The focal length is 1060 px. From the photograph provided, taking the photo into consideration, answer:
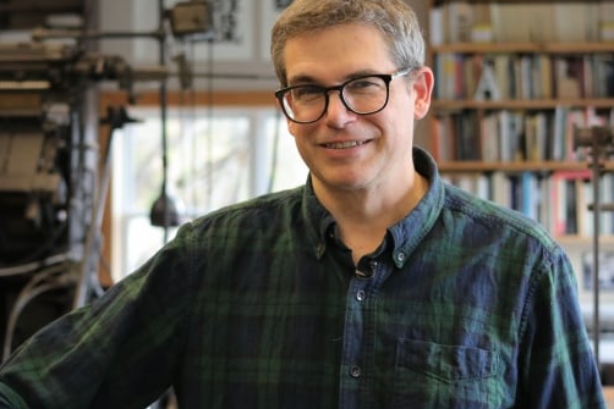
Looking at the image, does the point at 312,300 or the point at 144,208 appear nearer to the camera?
the point at 312,300

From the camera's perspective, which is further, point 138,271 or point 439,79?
point 439,79

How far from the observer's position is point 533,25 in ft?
19.4

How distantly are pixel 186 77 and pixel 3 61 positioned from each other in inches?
25.6

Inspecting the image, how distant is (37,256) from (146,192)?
101 inches

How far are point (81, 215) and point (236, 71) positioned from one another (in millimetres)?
2504

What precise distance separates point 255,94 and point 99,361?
5.07 m

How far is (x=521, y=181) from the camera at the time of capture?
5.85 m

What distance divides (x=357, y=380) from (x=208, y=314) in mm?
205

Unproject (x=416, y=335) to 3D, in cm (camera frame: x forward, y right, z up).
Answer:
(118, 12, -14)

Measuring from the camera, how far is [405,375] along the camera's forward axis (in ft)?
3.80

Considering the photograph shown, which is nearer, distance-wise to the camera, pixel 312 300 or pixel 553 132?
pixel 312 300

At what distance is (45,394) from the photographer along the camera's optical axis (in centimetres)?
117

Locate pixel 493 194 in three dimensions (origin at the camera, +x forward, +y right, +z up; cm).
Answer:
(588, 104, 5)

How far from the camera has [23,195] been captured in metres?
3.65

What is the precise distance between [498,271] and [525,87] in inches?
190

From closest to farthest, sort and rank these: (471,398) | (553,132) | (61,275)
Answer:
1. (471,398)
2. (61,275)
3. (553,132)

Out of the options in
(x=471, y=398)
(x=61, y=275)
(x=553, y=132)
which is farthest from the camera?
(x=553, y=132)

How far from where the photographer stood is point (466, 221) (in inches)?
49.2

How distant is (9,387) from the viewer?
3.78 ft

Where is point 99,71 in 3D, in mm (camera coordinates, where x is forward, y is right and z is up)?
(3669, -719, 462)

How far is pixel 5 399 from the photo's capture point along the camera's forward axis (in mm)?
1130

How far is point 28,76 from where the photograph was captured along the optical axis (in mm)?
3749
